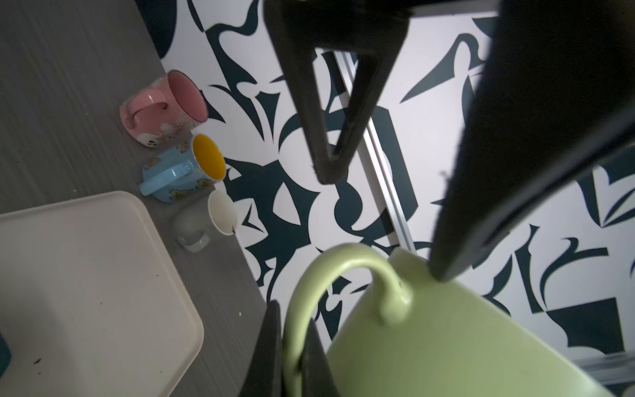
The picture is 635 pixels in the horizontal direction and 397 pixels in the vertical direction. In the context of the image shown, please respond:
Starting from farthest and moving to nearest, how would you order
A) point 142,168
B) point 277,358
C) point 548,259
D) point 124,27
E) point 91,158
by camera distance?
1. point 548,259
2. point 124,27
3. point 142,168
4. point 91,158
5. point 277,358

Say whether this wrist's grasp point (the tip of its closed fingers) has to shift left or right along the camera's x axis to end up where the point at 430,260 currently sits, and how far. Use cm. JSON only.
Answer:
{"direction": "right", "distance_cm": 3.8}

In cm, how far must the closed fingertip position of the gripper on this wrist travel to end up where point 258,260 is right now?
56.7

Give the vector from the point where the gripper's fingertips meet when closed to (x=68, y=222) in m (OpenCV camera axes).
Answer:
(-0.285, -0.026, 0.171)

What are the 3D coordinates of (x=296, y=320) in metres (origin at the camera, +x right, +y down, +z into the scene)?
(-0.003, 0.035, 0.070)

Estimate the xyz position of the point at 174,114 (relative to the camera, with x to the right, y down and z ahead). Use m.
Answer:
(-0.209, -0.128, 0.356)

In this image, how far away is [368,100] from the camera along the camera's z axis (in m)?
0.11

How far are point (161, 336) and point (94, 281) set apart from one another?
119 mm

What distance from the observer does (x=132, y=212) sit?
342 millimetres

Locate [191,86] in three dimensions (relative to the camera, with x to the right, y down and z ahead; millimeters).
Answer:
(-207, -192, 403)

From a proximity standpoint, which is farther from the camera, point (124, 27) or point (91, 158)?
point (124, 27)

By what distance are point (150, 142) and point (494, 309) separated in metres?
0.48

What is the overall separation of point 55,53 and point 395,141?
60.1 centimetres

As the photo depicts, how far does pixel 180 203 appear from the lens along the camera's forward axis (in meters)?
0.45

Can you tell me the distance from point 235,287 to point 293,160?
0.32 meters

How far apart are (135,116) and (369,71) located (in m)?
0.40

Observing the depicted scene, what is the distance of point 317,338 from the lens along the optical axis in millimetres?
80

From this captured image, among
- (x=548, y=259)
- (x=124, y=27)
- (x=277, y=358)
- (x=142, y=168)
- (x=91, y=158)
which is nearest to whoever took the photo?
(x=277, y=358)

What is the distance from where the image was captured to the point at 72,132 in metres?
0.30

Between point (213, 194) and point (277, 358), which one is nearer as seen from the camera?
point (277, 358)

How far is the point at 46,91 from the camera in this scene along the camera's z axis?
0.29 meters

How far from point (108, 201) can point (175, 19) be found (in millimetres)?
466

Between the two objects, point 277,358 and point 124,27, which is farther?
point 124,27

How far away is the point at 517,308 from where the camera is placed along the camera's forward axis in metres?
0.54

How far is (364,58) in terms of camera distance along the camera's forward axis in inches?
4.26

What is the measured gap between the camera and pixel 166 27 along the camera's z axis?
54.4 cm

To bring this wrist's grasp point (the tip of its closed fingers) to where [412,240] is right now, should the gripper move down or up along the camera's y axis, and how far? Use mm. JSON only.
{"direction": "down", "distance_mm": 40}
